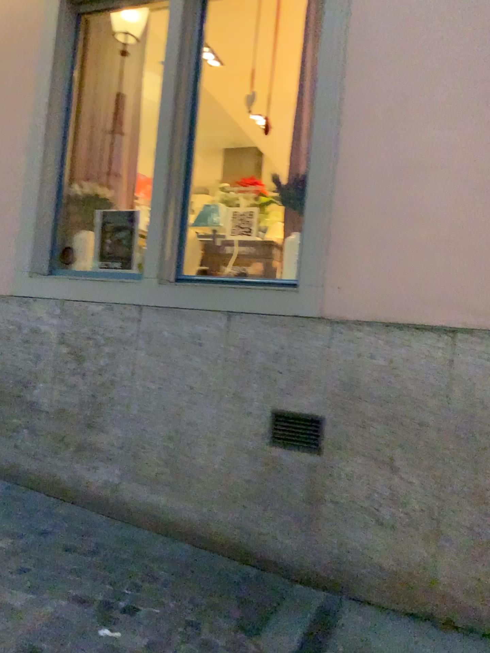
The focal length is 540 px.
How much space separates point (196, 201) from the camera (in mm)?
4125

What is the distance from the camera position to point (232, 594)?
8.56ft

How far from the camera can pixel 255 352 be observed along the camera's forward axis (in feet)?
10.1

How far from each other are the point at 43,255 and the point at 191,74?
5.29ft

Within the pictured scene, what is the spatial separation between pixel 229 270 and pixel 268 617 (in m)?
2.08

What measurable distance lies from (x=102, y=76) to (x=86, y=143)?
0.55 metres

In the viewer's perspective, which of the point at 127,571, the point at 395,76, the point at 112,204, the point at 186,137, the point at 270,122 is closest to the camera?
the point at 127,571

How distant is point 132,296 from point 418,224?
5.79 feet

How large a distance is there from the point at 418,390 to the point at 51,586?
1.98 meters

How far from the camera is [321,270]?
2.99m

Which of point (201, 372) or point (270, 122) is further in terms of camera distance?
point (270, 122)

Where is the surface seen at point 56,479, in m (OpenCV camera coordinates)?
(-1.22, 1.04, 3.50)

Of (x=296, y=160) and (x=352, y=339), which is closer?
(x=352, y=339)

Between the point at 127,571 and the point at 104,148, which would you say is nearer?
the point at 127,571

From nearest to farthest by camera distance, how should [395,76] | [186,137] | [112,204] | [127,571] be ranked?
[127,571]
[395,76]
[186,137]
[112,204]

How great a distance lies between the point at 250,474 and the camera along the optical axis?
3018 mm

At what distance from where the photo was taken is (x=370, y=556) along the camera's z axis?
2.73 meters

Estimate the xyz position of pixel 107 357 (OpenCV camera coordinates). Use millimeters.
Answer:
(-876, 242, 3455)

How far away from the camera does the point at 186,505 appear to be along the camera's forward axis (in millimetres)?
3145

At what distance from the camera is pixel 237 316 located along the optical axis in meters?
3.14

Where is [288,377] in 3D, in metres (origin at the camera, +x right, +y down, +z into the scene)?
(0.25, 0.32, 2.99)

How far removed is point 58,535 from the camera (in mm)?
2941

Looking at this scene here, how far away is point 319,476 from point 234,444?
1.67 ft
